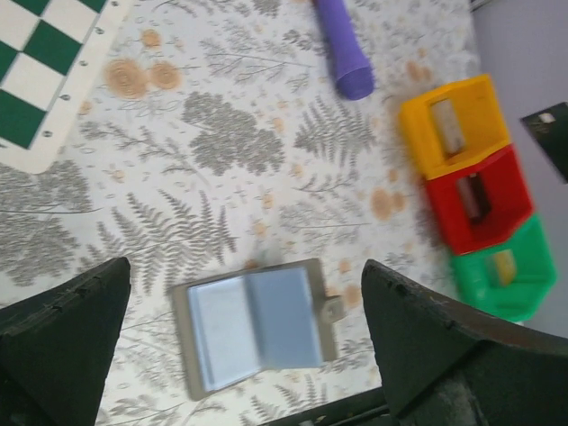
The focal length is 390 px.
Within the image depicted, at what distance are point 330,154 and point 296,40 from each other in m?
0.154

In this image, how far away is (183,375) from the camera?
33.6 centimetres

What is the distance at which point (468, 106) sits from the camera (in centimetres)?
68.1

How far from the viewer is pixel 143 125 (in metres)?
0.352

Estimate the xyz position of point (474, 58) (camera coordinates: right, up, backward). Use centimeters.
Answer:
(38.7, 31.6, -82.8)

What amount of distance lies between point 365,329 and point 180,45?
0.392m

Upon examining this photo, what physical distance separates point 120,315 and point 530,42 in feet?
3.032

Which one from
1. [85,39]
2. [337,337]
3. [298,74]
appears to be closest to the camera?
[85,39]

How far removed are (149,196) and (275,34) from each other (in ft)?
0.891

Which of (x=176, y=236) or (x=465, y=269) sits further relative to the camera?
(x=465, y=269)

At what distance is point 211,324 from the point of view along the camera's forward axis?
0.348 meters

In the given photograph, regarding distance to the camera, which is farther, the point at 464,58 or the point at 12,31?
the point at 464,58

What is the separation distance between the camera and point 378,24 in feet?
2.062

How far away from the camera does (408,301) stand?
108 millimetres

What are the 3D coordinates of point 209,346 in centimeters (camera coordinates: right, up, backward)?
(-6.8, -12.1, -34.5)

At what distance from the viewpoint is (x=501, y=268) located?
27.08 inches

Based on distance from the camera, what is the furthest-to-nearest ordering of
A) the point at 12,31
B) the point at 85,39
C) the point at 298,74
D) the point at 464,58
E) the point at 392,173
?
the point at 464,58 > the point at 392,173 > the point at 298,74 > the point at 85,39 > the point at 12,31

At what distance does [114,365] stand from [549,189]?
792 mm

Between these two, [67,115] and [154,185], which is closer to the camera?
[67,115]

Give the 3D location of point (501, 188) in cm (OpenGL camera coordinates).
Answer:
(36.6, 4.1, -68.8)

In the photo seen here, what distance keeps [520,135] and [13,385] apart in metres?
0.910

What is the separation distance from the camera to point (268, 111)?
1.485 feet

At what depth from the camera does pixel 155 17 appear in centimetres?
38.0
